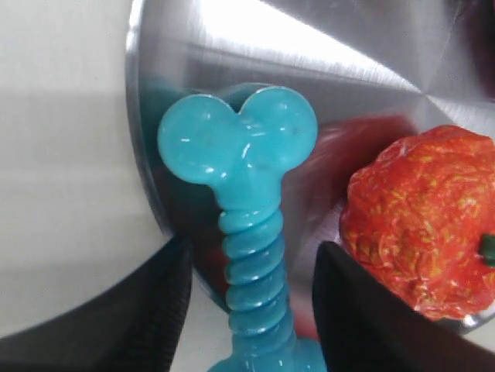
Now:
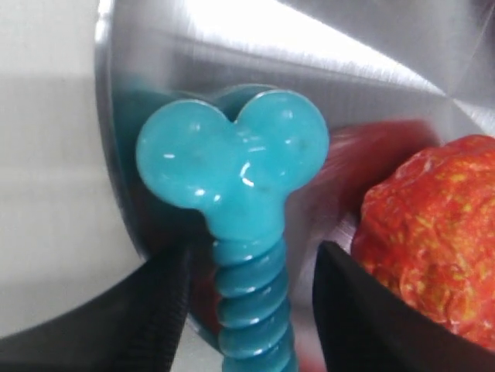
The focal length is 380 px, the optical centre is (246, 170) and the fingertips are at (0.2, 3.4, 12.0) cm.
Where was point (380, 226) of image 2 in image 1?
[362, 202]
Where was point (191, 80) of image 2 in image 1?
[202, 80]
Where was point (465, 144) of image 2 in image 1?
[435, 133]
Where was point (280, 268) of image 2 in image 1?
[276, 234]
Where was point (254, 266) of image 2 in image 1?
[255, 231]
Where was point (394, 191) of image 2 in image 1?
[374, 172]
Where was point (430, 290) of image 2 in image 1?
[403, 252]
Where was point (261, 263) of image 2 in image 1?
[260, 230]
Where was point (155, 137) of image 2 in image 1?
[173, 124]
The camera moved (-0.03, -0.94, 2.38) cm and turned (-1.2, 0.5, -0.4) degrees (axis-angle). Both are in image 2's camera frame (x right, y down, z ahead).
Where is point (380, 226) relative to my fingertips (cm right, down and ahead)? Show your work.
Same point in image 1: (362, 202)
Lens distortion: small
Corrected for the turn = (362, 202) rotated by (1.2, -0.5, 0.4) degrees = (358, 195)
Shift in y = 195 - 226 = -31 px
Pixels from centre = 195 - 170 = 25 px
Depth = (focal length × move down - pixels from centre × move ahead) / shift = (380 × (-0.94) - 25 × 2.38) / (-31) = (-357.2 - 59.5) / (-31) = -416.7 / (-31) = 13.4 cm
Right of the camera = (x - centre x) × depth / focal length = (380 - 246) × 13.4 / 380 = 4.7 cm
Down from the camera = (y - centre y) × depth / focal length = (226 - 170) × 13.4 / 380 = 2.0 cm
From the fingertips = (right, down, depth) - fingertips = (4.7, 2.0, 13.4) - (0.2, 3.4, 12.0) = (4.5, -1.4, 1.4) cm
Between the fingers? no
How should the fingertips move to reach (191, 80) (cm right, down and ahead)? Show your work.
Same point in image 1: (202, 80)
Lens distortion: small
Corrected for the turn = (202, 80) rotated by (1.2, -0.5, 0.4) degrees = (199, 71)
Shift in y = 71 - 80 = -9 px, too small to triangulate
Estimated depth ≈ 12.4 cm
Right of the camera = (x - centre x) × depth / focal length = (191 - 246) × 12.4 / 380 = -1.8 cm
Down from the camera = (y - centre y) × depth / focal length = (80 - 170) × 12.4 / 380 = -2.9 cm
From the fingertips = (right, down, depth) - fingertips = (-1.8, -2.9, 12.4) - (0.2, 3.4, 12.0) = (-2.0, -6.3, 0.4) cm
Between the fingers? no
